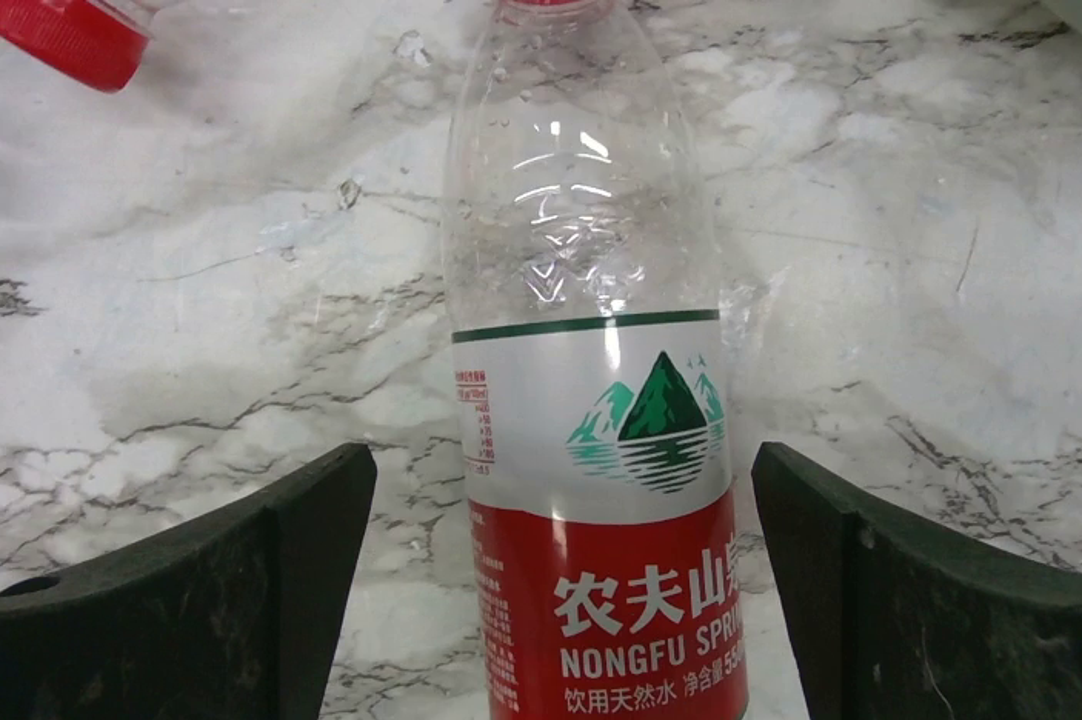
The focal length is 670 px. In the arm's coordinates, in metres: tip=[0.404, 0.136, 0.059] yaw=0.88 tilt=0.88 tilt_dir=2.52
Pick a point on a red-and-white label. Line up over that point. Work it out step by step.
Red-and-white label: pixel (596, 450)
Where the gripper would land: (559, 455)
Offset right in the picture ≈ 0.010 m
Offset up in the picture ≈ 0.004 m
Picture right, in the arm's axes = (cos(yaw), sin(yaw)) = (cos(0.88), sin(0.88)) = (0.637, 0.771)
Picture up, in the arm's axes = (-sin(yaw), cos(yaw)) = (-0.771, 0.637)
Move = offset right × picture right + offset up × picture up = 0.010 × (0.637, 0.771) + 0.004 × (-0.771, 0.637) = (0.003, 0.010) m
New position = tip + move = (0.404, 0.136) + (0.003, 0.010) = (0.407, 0.146) m
Distance to move = √(0.003² + 0.010²) = 0.010 m
Lined up before the move (within 0.02 m)? 0.010 < 0.02, so yes
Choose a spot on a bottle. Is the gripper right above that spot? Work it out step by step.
Bottle: pixel (577, 223)
Where the gripper would land: (559, 455)
Offset right in the picture ≈ 0.002 m
Offset up in the picture ≈ 0.061 m
Picture right, in the arm's axes = (cos(yaw), sin(yaw)) = (cos(0.88), sin(0.88)) = (0.637, 0.771)
Picture up, in the arm's axes = (-sin(yaw), cos(yaw)) = (-0.771, 0.637)
Move = offset right × picture right + offset up × picture up = 0.002 × (0.637, 0.771) + 0.061 × (-0.771, 0.637) = (-0.046, 0.040) m
New position = tip + move = (0.404, 0.136) + (-0.046, 0.040) = (0.358, 0.176) m
Distance to move = √((-0.046)² + 0.040²) = 0.061 m
Lined up (within 0.02 m)? 0.061 ≥ 0.02, so no
